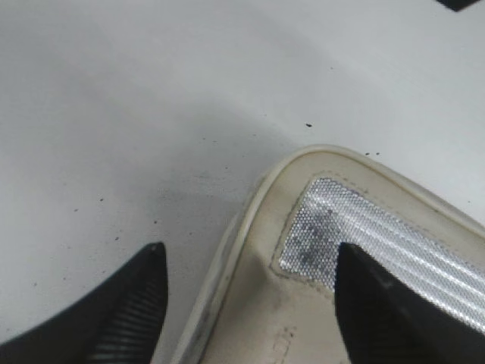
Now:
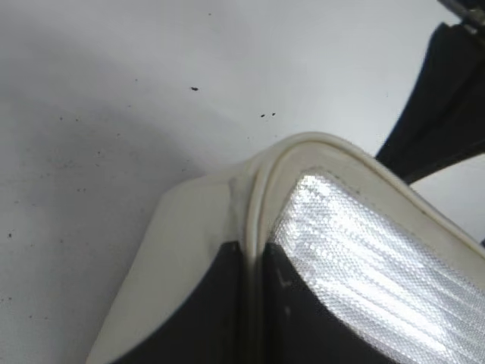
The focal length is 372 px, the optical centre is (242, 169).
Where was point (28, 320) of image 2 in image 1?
hidden
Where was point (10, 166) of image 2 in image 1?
[165, 166]
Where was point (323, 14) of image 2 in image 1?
[437, 65]
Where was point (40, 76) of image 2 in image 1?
[195, 102]
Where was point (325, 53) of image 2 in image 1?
[437, 99]
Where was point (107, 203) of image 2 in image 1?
[229, 205]
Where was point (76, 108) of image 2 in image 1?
[216, 128]
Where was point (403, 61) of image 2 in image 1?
out of view
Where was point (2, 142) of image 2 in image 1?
[162, 148]
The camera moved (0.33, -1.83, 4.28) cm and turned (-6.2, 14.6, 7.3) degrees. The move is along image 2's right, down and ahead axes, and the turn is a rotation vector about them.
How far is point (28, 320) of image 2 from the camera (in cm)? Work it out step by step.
Match in image 1: hidden, so can't triangulate
Depth by eye ≈ 21.3 cm
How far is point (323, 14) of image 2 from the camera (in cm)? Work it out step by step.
Match in image 1: (437, 65)
Lens distortion: small
With the camera's turn undone = (437, 65) rotated by (6.2, -14.6, -7.3) degrees = (317, 14)
Disparity in x = 317 - 323 = -6 px, too small to triangulate
Depth by eye ≈ 30.6 cm
